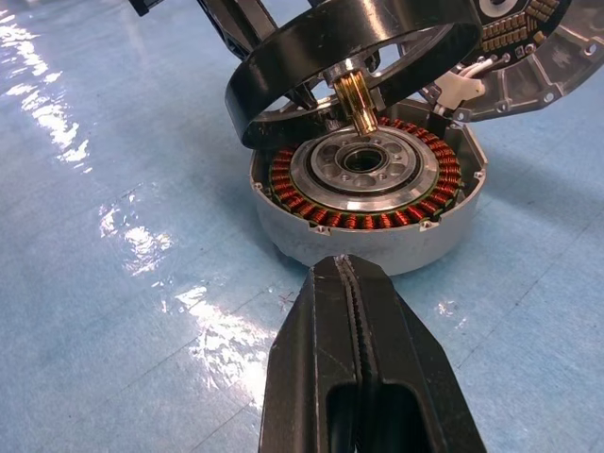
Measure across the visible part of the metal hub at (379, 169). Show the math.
Actual span ≈ 6.0 cm
Endpoints: (291, 169), (437, 169)
Span in the image = 437 - 291 = 146 px
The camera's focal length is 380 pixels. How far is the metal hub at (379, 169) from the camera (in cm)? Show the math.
Distance from the camera = focal length · actual span / span in the image = 380 · 6.0 / 146 = 15.6 cm
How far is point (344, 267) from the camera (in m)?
0.089
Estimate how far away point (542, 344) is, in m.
0.126
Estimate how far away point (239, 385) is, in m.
0.127
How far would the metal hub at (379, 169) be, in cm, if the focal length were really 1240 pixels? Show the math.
Distance from the camera = focal length · actual span / span in the image = 1240 · 6.0 / 146 = 51.0 cm
